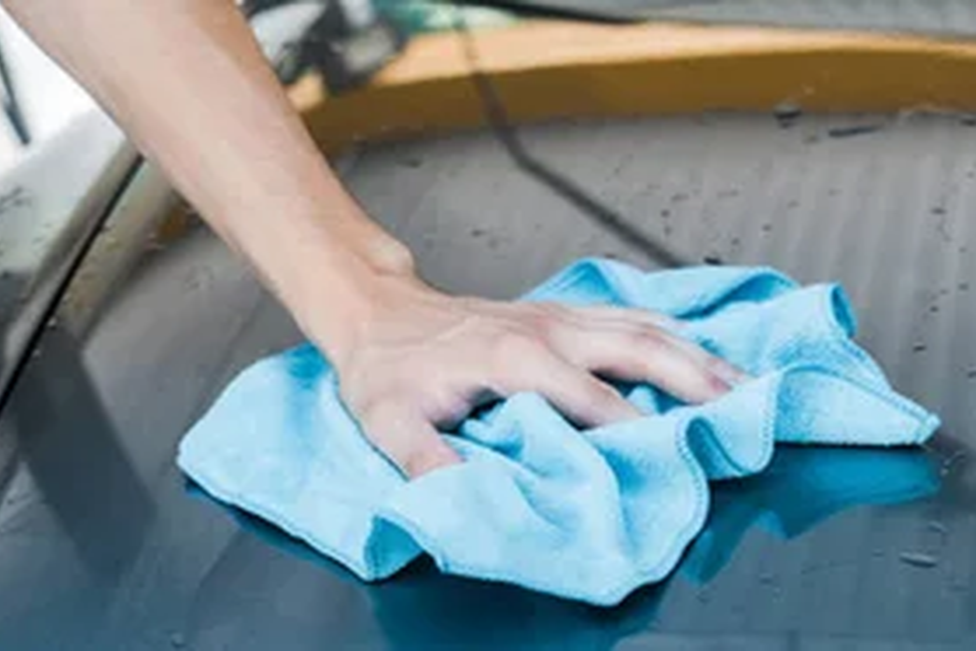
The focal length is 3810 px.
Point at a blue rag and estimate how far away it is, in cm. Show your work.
Pixel: (543, 456)
Endpoints: (208, 491), (921, 407)
Apparent size = √((921 − 208)² + (491 − 407)²) = 718 px
Physical size ≈ 30.0 cm
Distance = focal length × physical size ÷ apparent size = 3810 × 30.0 ÷ 718 = 159.2 cm
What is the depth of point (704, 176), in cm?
195.5
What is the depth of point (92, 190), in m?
1.998
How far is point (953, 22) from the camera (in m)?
2.066
